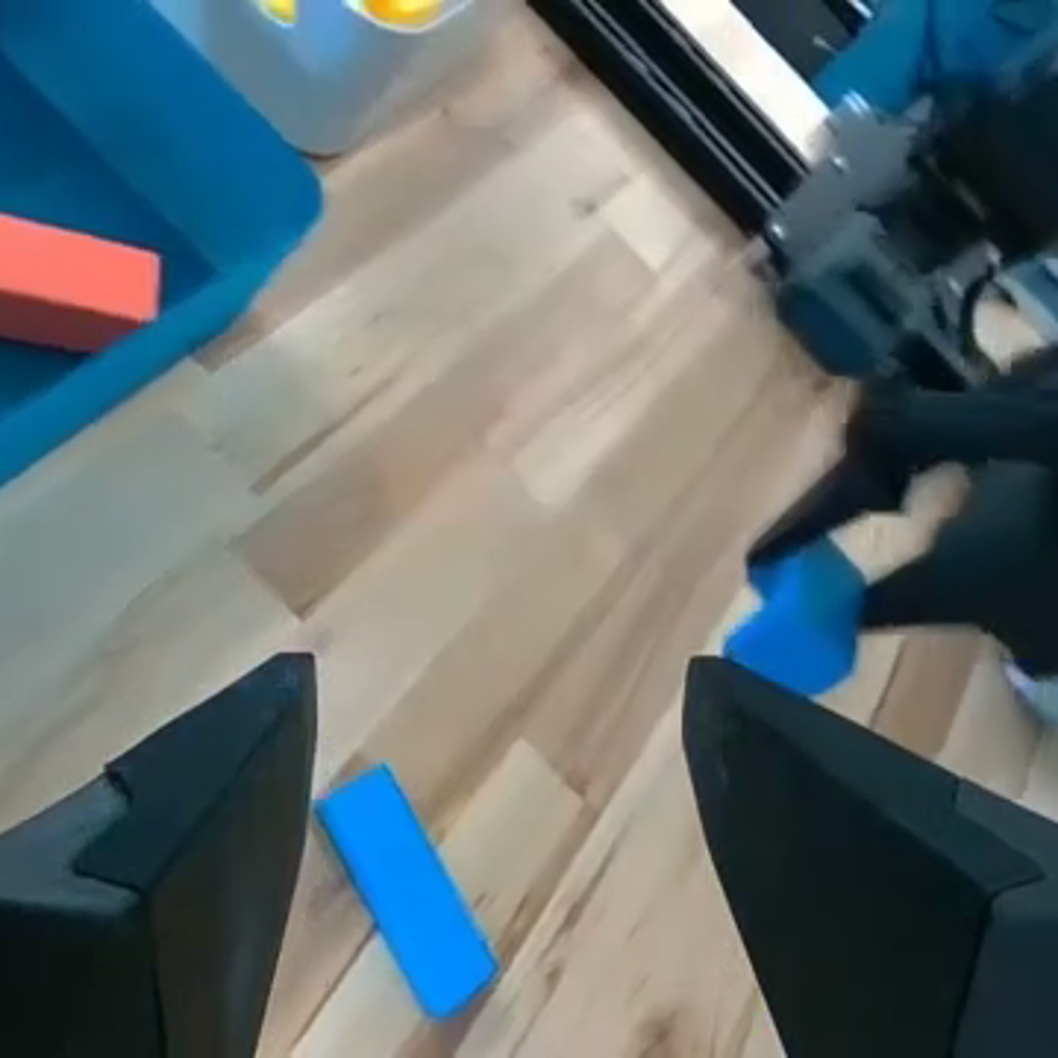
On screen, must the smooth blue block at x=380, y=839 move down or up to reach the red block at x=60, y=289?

Up.

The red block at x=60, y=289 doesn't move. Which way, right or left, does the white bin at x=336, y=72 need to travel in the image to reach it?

Left.

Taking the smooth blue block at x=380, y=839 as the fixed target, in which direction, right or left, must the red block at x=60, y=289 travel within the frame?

Right.

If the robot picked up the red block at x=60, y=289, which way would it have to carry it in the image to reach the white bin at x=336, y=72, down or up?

Up.

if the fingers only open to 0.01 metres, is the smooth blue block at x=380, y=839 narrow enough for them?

No.

